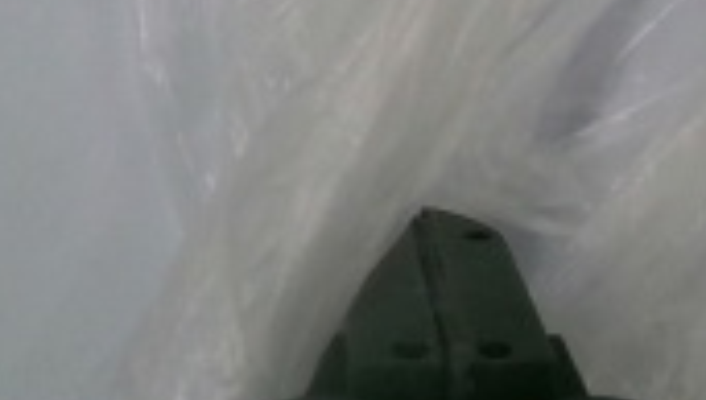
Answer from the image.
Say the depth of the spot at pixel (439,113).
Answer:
approx. 11.4 cm
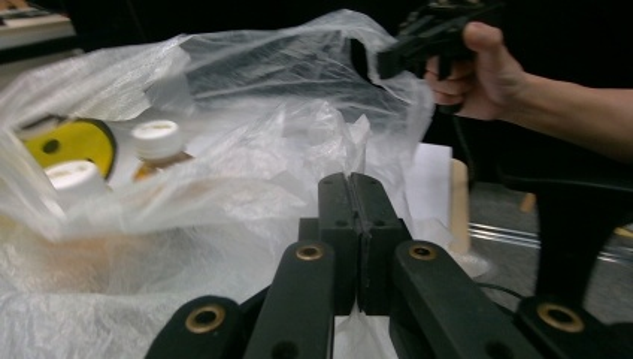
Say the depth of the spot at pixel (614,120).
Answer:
approx. 35.0 cm
